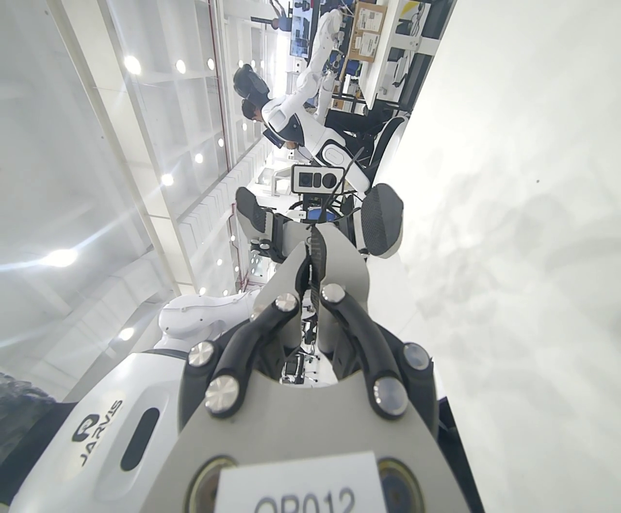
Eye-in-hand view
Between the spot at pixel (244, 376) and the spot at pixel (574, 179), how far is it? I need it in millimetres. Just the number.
216
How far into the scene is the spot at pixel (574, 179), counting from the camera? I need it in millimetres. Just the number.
141
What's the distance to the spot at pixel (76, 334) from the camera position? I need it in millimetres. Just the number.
2650
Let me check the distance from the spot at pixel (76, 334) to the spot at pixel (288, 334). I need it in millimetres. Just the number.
4142
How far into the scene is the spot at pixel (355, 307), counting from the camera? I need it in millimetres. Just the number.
84
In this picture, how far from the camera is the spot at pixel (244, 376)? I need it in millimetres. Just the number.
63
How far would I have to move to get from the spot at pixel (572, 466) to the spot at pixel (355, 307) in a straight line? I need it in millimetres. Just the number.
168
